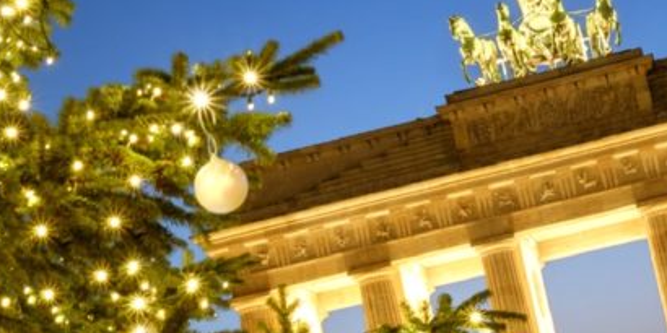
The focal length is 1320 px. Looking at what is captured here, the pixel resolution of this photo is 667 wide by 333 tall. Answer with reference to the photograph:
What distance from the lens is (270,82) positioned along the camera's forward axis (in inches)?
294

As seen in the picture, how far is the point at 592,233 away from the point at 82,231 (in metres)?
37.9

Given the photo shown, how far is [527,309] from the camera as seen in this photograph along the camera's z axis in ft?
131

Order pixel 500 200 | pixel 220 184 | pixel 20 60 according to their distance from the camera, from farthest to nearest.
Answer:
pixel 500 200
pixel 20 60
pixel 220 184

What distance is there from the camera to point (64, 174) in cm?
730

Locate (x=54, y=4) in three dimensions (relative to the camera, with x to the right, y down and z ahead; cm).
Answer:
(-171, -100, 828)

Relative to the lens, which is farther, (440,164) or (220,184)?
(440,164)

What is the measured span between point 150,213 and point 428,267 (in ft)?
121

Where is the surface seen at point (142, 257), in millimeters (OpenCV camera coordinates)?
(-1051, 503, 7415)

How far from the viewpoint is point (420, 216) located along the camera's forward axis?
1619 inches

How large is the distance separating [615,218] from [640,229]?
3.13 meters

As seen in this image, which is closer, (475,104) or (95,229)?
(95,229)

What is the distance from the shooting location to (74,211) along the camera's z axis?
726 cm

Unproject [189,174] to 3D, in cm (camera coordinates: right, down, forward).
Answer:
(-83, 5, 771)

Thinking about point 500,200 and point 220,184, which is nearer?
point 220,184

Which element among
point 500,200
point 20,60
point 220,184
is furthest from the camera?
point 500,200

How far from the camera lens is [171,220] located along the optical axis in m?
7.65

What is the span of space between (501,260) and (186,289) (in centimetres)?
3297

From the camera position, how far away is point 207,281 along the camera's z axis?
7.98 m

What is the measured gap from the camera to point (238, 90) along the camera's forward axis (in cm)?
749

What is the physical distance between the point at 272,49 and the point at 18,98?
5.47ft

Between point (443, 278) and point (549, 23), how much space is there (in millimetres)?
10077

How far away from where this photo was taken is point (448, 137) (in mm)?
41585
